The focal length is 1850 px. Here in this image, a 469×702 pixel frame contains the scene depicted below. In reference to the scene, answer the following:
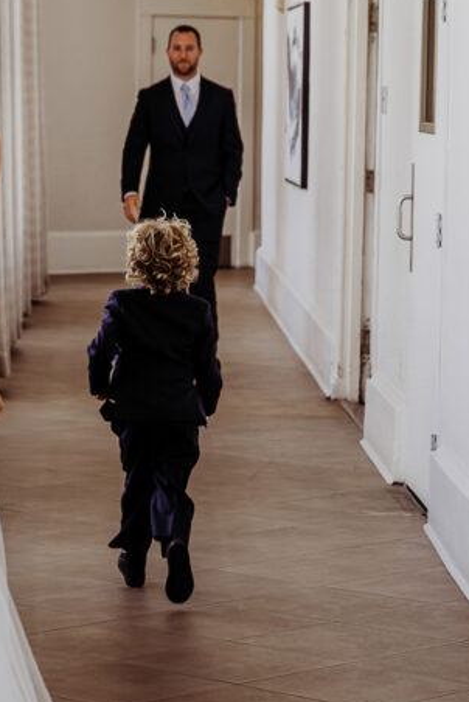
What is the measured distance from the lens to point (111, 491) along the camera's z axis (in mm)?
7963

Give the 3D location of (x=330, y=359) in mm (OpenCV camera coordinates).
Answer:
(560, 51, 10848)

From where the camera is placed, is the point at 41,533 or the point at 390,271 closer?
the point at 41,533

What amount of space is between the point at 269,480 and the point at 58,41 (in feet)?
33.3

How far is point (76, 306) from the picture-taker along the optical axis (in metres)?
14.9

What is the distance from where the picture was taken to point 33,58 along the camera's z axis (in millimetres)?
14688

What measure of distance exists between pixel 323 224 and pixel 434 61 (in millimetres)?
3749

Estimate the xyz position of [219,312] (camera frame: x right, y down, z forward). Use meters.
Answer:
(-0.12, -0.30, 14.69)

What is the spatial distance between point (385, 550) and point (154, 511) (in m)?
1.18

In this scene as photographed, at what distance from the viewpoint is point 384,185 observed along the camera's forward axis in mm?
8779

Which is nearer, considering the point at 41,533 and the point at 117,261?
the point at 41,533

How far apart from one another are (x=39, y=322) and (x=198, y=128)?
3805mm

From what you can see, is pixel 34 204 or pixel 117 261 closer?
pixel 34 204

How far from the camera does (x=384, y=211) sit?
885 centimetres

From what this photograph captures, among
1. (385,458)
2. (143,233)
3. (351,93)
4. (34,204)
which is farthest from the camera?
(34,204)

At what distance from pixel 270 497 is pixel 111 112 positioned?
1042 centimetres

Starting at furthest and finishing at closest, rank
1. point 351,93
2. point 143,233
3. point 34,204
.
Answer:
point 34,204 → point 351,93 → point 143,233

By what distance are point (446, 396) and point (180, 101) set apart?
12.3ft

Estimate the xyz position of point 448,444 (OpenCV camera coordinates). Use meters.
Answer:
(0.82, 0.36, 7.07)

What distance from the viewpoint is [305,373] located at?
11.6 m

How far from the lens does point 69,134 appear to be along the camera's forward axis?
17678 mm

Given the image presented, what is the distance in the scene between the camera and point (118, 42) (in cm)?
1782

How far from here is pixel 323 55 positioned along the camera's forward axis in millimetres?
11583
